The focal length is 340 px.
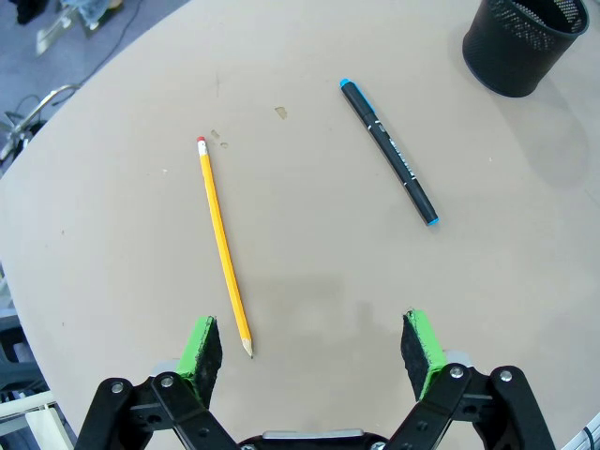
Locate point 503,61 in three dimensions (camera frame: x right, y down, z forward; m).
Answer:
(0.157, -0.129, 0.205)

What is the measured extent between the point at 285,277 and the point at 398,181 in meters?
0.111

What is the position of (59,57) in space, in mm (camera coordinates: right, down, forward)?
(-1267, -908, 1303)

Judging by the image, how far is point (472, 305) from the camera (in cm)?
22.8

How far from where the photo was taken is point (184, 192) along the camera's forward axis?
270 mm

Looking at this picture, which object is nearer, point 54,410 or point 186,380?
point 186,380

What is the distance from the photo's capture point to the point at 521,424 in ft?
0.210

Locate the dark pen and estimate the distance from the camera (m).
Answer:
[389, 151], 0.243 m

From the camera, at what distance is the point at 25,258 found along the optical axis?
0.964ft

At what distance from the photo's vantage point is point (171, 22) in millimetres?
295

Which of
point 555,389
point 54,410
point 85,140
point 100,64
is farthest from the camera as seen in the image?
point 100,64

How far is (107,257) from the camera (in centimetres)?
27.6

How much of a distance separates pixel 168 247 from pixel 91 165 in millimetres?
127

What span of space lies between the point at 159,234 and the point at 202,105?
0.118m

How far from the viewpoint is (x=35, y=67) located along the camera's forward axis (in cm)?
133.1

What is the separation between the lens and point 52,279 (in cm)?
28.4

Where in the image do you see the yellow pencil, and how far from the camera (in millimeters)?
(223, 247), 255 millimeters

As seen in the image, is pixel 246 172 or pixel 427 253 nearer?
pixel 427 253

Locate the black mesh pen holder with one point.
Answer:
(520, 47)

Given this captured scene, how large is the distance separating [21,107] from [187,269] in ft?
6.195
